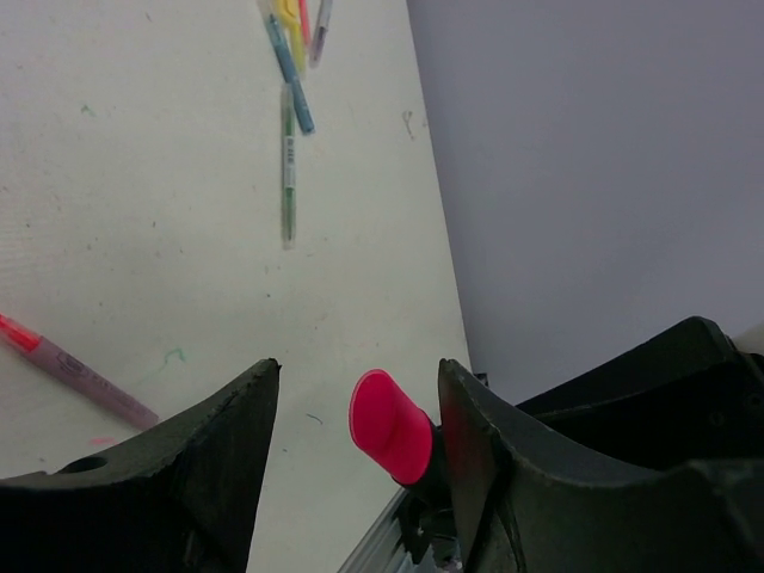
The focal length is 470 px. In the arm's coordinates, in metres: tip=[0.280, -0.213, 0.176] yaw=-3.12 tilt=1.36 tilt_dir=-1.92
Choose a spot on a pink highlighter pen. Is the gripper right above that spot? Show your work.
Pink highlighter pen: at (51, 358)
Spot straight below the gripper: (75, 389)
Error right in the picture ≈ -0.015 m
Error up in the picture ≈ 0.012 m
Picture right, in the arm's axes = (cos(yaw), sin(yaw)) = (cos(-3.12), sin(-3.12)) = (-1.000, -0.022)
Picture up, in the arm's axes = (-sin(yaw), cos(yaw)) = (0.022, -1.000)
Move = error right × picture right + error up × picture up = -0.015 × (-1.000, -0.022) + 0.012 × (0.022, -1.000) = (0.015, -0.012) m
Goal = tip + move = (0.280, -0.213) + (0.015, -0.012) = (0.295, -0.225) m
Length of the move = √(0.015² + (-0.012)²) = 0.019 m
Lined up (within 0.02 m)? 0.019 < 0.02, so yes
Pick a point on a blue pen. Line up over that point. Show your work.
Blue pen: at (271, 23)
Spot straight below the gripper: (75, 389)
Error right in the picture ≈ 0.101 m
Error up in the picture ≈ 0.326 m
Picture right, in the arm's axes = (cos(yaw), sin(yaw)) = (cos(-3.12), sin(-3.12)) = (-1.000, -0.022)
Picture up, in the arm's axes = (-sin(yaw), cos(yaw)) = (0.022, -1.000)
Move = error right × picture right + error up × picture up = 0.101 × (-1.000, -0.022) + 0.326 × (0.022, -1.000) = (-0.094, -0.328) m
Goal = tip + move = (0.280, -0.213) + (-0.094, -0.328) = (0.186, -0.541) m
Length of the move = √((-0.094)² + (-0.328)²) = 0.341 m
Lined up to begin with (within 0.02 m)? 0.341 ≥ 0.02, so no
